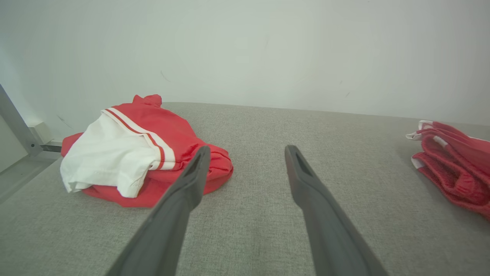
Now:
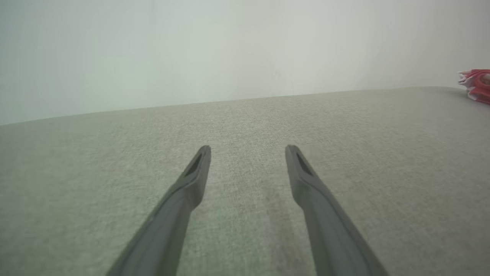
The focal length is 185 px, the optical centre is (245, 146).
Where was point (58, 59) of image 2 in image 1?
[201, 66]
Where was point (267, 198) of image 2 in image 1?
[333, 162]
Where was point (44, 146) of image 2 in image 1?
[214, 118]
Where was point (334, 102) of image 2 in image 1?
[389, 124]
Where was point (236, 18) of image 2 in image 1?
[324, 51]
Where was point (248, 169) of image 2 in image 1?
[324, 149]
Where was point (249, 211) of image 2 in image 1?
[324, 164]
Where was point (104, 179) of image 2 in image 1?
[254, 138]
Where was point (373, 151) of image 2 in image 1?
[403, 156]
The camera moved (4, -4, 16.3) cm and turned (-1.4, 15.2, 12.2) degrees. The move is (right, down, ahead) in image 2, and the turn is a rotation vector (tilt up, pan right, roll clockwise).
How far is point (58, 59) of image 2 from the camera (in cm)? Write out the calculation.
Match in image 1: (201, 66)
Lens distortion: too large to triangulate
Depth ≈ 34.1 cm
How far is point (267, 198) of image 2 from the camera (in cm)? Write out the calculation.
Match in image 1: (333, 162)
Lens distortion: small
Without the rotation = (333, 162) rotated by (1.4, -15.2, -12.2) degrees = (279, 144)
Shift in y = 144 - 198 = -54 px
Pixels from centre = 144 - 146 = -2 px
Depth = (focal length * move down - pixels from centre * move ahead) / shift = (185 * (-4) - (-2) * 16.3) / (-54) = (-740 - (-32.6)) / (-54) = -707.4 / (-54) = 13.1 cm
